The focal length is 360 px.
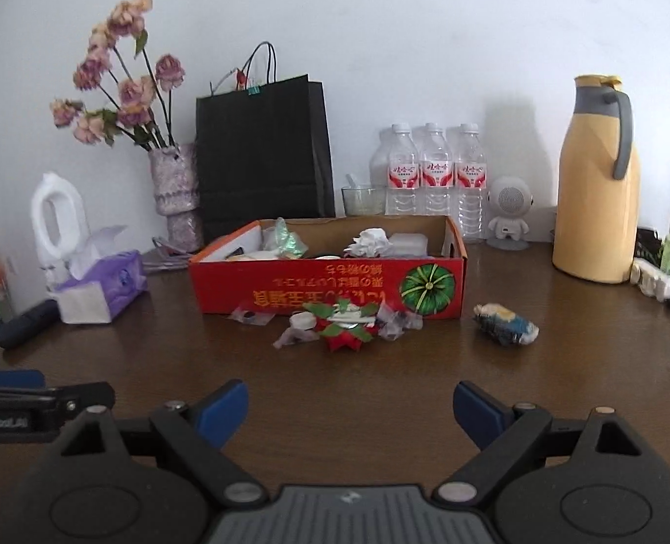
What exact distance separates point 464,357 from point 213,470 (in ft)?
0.976

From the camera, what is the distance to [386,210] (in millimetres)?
686

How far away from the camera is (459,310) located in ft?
1.244

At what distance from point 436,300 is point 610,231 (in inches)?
12.01

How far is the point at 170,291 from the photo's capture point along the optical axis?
541 mm

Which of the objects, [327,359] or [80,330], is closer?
[327,359]

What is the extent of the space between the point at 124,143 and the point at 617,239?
3.621 feet

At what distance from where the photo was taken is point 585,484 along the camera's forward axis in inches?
1.82

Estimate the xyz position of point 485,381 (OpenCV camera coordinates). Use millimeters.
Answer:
(127, 91, 281)

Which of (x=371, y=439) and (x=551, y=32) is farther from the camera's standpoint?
(x=551, y=32)

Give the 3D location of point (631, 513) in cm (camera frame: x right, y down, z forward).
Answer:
(4.9, 3.9, 3.5)

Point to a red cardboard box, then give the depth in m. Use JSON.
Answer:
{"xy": [327, 284], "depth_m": 0.397}

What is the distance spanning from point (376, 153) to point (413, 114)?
0.353ft

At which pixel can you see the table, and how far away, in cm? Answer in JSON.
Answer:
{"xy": [400, 387], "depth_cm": 28.7}

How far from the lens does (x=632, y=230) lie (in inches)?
16.12

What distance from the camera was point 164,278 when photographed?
1.999 ft

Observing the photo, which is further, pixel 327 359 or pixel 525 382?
pixel 327 359

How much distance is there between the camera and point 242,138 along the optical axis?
0.644m

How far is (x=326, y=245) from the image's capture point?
61.8cm
